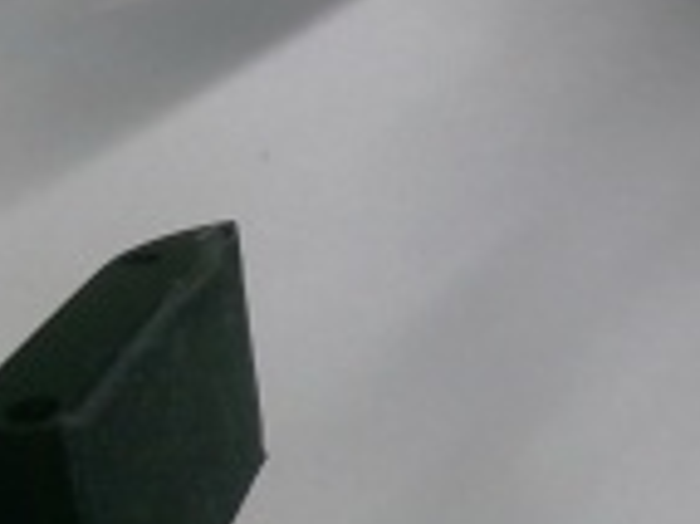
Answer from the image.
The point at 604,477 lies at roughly 16.6cm from the camera.
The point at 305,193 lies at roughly 19.0cm from the camera.
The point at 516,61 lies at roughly 21.3cm from the camera.
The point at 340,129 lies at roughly 19.9cm from the camera.
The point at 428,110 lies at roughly 20.4cm from the camera.
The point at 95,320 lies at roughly 8.9cm from the camera.
